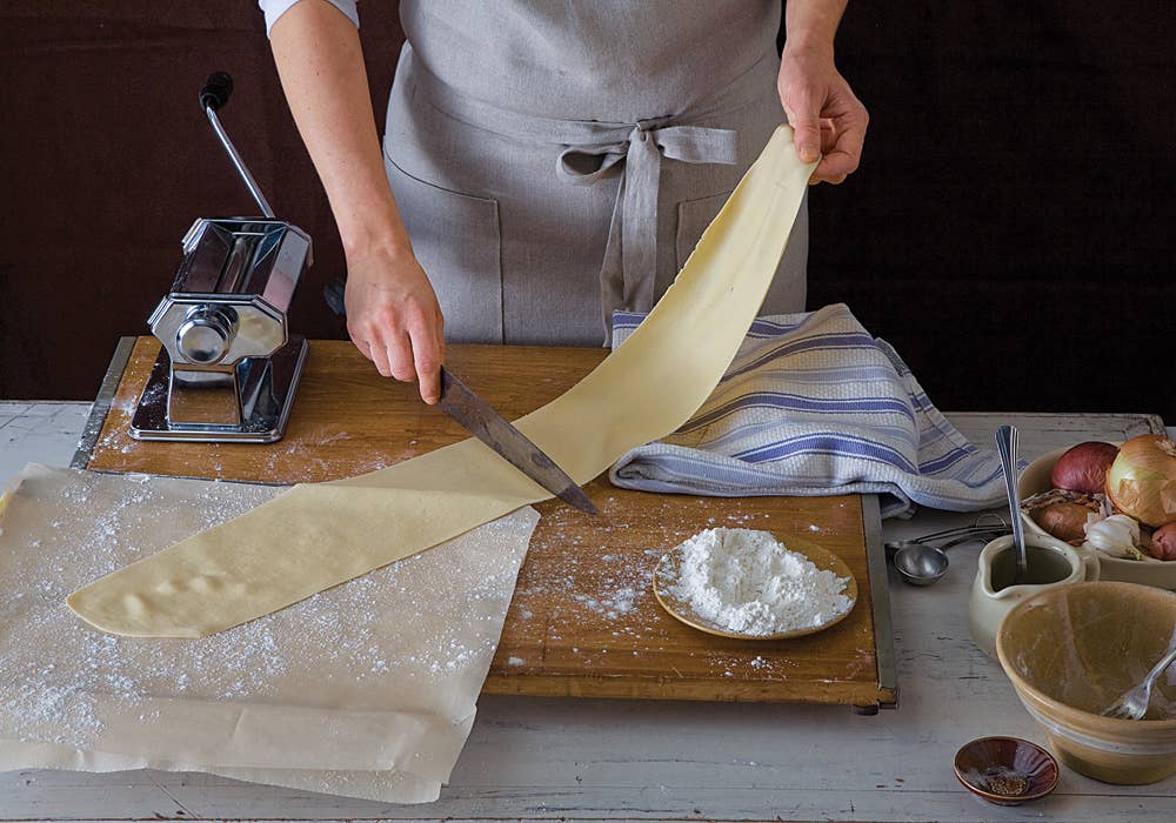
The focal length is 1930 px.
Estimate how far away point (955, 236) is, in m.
2.19
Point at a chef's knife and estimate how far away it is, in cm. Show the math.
Pixel: (492, 427)
Edge pixels: (325, 286), (595, 512)
Apparent size = sqrt((595 - 325)**2 + (512 - 286)**2) = 352 px
True size ~ 26.8 cm
Distance from the camera = focal length * true size / apparent size = 1930 * 26.8 / 352 = 146.9 cm
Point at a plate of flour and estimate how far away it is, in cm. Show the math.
Pixel: (754, 584)
Edge pixels: (655, 577), (855, 594)
Apparent size = sqrt((855 - 655)**2 + (594 - 577)**2) = 201 px
True size ~ 13.7 cm
Distance from the camera = focal length * true size / apparent size = 1930 * 13.7 / 201 = 131.5 cm
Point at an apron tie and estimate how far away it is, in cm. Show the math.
Pixel: (639, 198)
Edge pixels: (606, 334), (662, 118)
Apparent size = sqrt((662 - 606)**2 + (334 - 118)**2) = 223 px
True size ~ 19.1 cm
Distance from the camera = focal length * true size / apparent size = 1930 * 19.1 / 223 = 165.3 cm
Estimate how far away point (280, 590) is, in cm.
133.4
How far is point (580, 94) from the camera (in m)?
1.62
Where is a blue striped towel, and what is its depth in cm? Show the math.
Pixel: (817, 427)
Edge pixels: (613, 339), (994, 452)
Apparent size = sqrt((994 - 613)**2 + (452 - 339)**2) = 397 px
True size ~ 30.9 cm
Distance from the camera = focal length * true size / apparent size = 1930 * 30.9 / 397 = 150.2 cm
